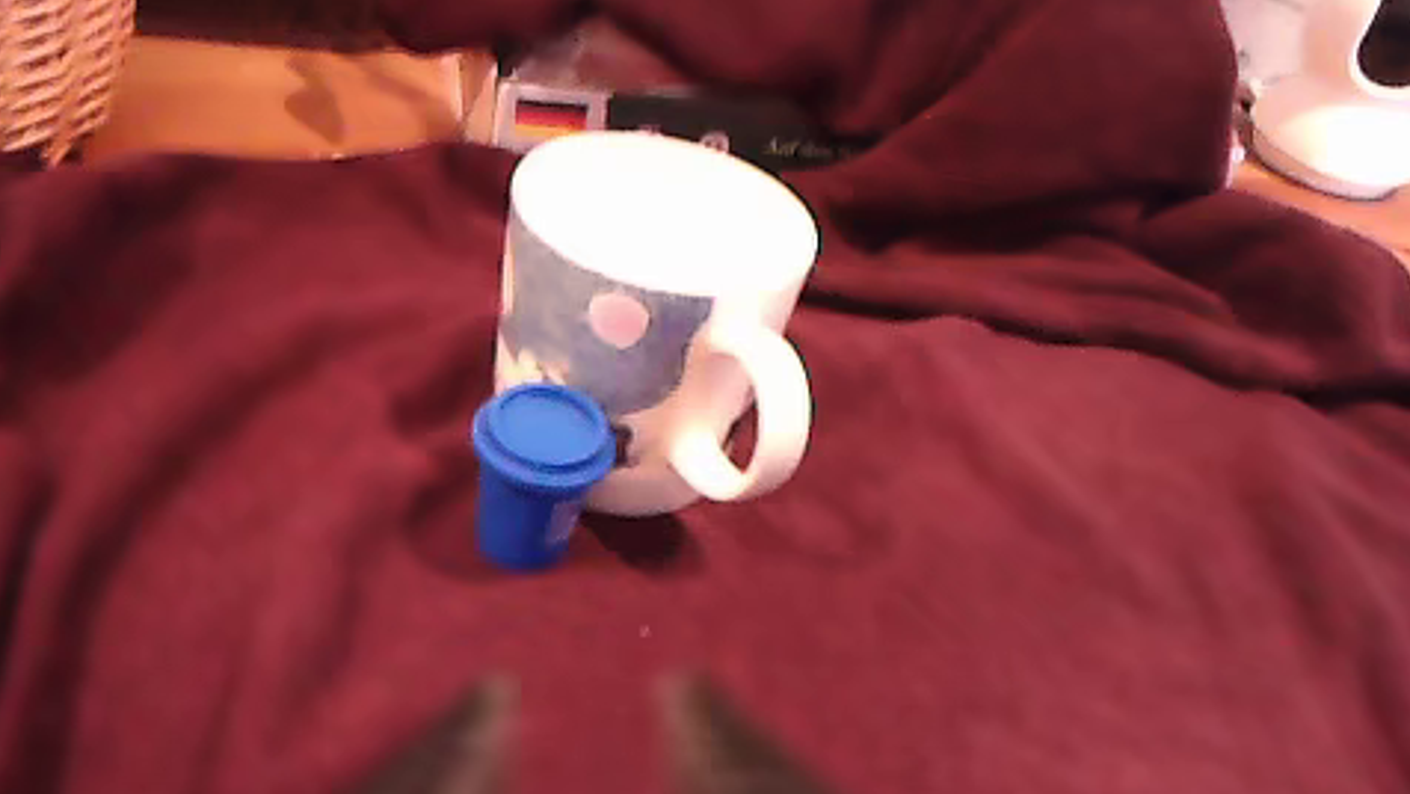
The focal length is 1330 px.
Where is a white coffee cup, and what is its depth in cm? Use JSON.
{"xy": [656, 262], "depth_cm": 33.6}
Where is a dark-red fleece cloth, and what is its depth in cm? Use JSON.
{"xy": [57, 564], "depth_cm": 31.3}
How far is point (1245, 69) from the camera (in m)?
0.743
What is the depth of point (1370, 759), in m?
0.346
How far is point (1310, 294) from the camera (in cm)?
48.7
